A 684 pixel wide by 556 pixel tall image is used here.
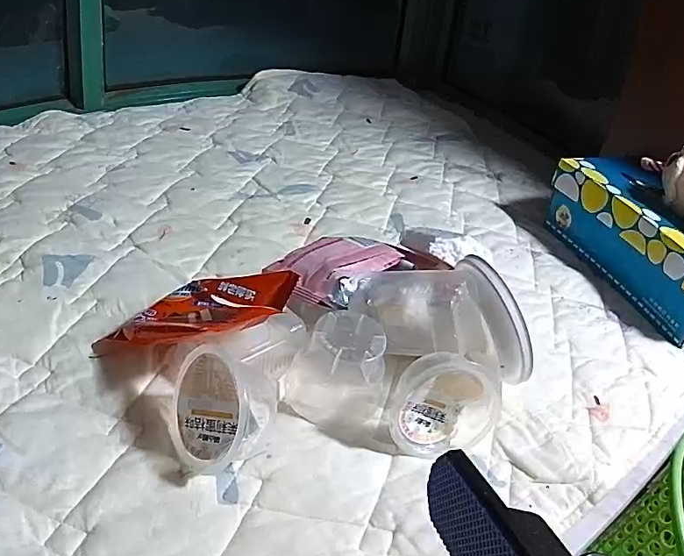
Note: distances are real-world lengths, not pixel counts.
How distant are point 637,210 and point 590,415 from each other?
8.79 inches

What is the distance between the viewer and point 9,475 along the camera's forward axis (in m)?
0.236

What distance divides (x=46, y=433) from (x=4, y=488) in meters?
0.044

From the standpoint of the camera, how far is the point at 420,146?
0.723m

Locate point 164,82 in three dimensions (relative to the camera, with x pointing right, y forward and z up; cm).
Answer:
(-25.5, 74.9, 30.0)

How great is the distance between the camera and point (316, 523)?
0.263 m

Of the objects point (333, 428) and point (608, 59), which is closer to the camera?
point (333, 428)

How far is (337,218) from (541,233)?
0.240 m

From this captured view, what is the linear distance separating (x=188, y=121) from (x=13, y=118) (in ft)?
0.812

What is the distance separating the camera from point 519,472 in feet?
1.036

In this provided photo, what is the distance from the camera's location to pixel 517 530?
84mm

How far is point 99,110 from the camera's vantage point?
68.1 cm

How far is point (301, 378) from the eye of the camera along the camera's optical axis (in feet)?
1.136

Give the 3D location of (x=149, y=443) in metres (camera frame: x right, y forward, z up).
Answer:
(-0.106, 0.280, -0.094)

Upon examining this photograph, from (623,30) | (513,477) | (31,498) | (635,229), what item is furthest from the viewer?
(623,30)

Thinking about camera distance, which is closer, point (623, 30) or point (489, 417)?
point (489, 417)

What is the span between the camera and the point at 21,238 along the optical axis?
1.317ft

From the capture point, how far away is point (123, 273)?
0.394 meters

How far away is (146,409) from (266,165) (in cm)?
36.2

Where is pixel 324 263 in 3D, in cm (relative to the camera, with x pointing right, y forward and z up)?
(-1.2, 38.6, 1.0)

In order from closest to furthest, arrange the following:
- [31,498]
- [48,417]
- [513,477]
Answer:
[31,498], [48,417], [513,477]

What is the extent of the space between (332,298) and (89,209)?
25.8 cm

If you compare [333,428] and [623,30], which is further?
[623,30]
